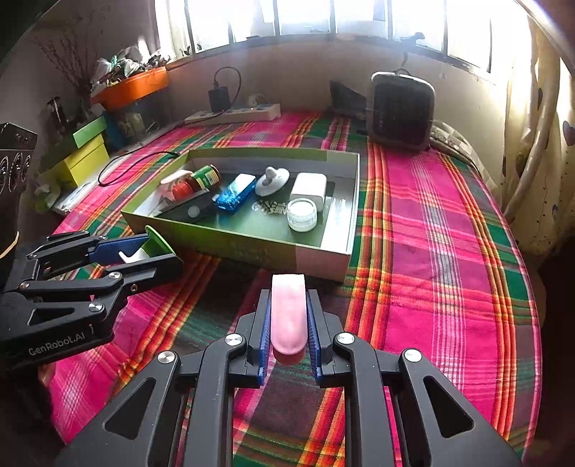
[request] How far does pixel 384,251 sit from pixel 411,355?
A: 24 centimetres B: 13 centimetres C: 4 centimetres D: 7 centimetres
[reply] B: 13 centimetres
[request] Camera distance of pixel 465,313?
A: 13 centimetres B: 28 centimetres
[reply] A: 13 centimetres
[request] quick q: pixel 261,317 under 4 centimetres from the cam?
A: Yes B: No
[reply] B: No
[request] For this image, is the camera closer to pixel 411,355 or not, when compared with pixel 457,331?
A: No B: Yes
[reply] B: Yes
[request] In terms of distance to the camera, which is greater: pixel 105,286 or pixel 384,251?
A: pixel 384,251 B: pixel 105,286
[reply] A: pixel 384,251
